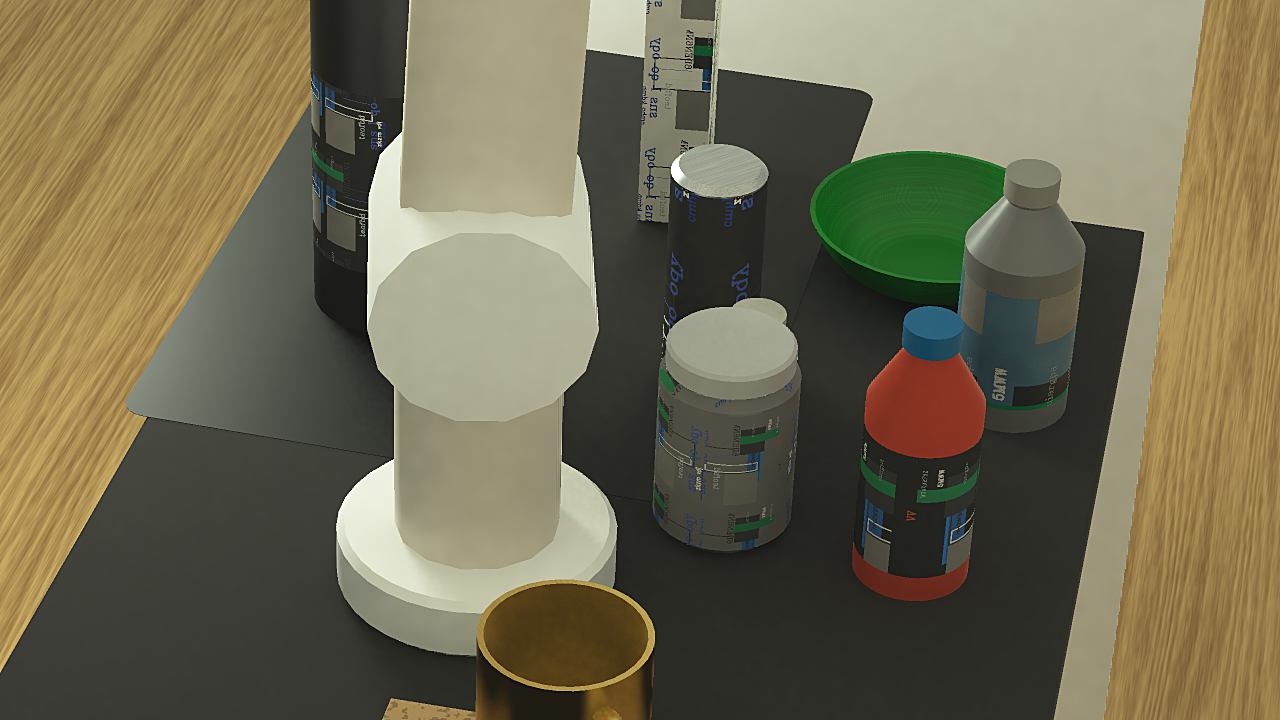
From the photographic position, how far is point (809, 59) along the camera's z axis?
2.563 metres

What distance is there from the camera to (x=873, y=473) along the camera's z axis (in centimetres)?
185.7

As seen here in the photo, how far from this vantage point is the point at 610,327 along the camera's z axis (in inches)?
82.10

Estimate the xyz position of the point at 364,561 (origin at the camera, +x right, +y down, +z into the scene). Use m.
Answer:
(-0.139, 0.102, 1.840)

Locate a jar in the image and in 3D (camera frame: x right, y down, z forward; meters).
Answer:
(726, 430), at (0.044, 0.036, 1.862)

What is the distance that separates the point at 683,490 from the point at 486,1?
1.125 ft

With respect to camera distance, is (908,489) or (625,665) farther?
(908,489)

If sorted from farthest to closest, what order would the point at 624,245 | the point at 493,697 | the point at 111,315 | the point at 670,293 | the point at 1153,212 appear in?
the point at 111,315, the point at 1153,212, the point at 624,245, the point at 670,293, the point at 493,697

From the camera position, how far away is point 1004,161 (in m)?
2.575

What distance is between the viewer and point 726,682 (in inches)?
71.90

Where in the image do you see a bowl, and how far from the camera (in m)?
(905, 220), 2.178 m

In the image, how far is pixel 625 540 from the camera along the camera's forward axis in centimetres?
192.0

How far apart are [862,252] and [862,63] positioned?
0.430m

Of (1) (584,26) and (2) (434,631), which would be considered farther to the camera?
(2) (434,631)

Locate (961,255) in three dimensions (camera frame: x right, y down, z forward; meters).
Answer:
(0.190, -0.062, 2.156)

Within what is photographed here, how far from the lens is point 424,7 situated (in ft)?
5.505

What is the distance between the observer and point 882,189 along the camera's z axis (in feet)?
7.147

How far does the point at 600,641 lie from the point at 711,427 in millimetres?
226

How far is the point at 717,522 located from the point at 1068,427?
0.238 m
